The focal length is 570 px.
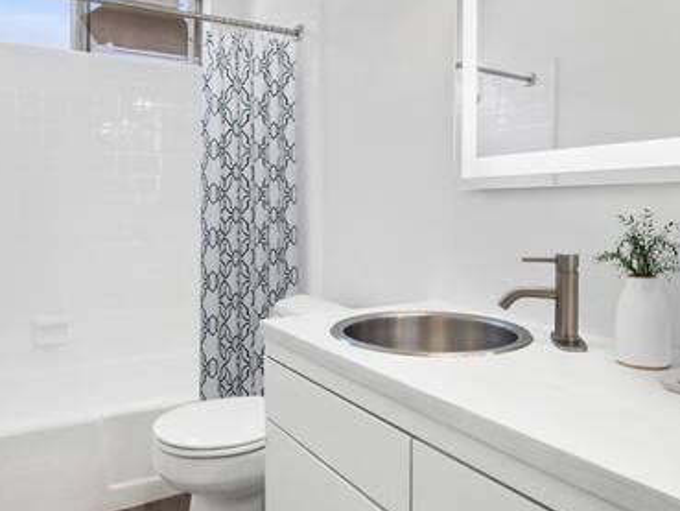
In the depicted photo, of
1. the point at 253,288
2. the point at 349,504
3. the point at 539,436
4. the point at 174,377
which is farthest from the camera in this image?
the point at 174,377

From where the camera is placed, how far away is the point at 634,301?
1.08m

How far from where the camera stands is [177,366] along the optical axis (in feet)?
10.3

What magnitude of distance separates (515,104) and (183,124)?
6.88 ft

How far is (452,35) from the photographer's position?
5.55 feet

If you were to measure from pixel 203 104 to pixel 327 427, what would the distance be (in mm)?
1566

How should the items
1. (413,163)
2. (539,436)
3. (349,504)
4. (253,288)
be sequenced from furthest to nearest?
1. (253,288)
2. (413,163)
3. (349,504)
4. (539,436)

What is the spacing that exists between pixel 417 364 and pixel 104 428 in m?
1.58

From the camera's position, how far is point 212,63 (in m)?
2.32

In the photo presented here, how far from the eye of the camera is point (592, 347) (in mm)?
1246

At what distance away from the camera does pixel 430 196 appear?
182 centimetres

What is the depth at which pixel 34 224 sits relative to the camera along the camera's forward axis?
277cm

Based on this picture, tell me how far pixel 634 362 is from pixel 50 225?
2.65m

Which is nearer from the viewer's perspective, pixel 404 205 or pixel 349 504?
pixel 349 504

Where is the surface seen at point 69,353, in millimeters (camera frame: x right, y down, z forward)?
(-1373, 490, 2895)

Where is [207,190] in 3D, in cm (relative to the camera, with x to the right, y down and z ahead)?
(-54, -26, 230)

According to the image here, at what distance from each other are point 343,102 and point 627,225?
1262 millimetres

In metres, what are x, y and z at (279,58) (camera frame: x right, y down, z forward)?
(-0.27, -0.85, 2.43)

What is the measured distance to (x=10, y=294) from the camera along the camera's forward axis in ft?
9.00

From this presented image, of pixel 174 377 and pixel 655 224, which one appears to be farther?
pixel 174 377

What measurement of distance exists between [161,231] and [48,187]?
0.60m

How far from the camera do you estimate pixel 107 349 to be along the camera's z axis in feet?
9.81

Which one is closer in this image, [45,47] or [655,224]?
[655,224]
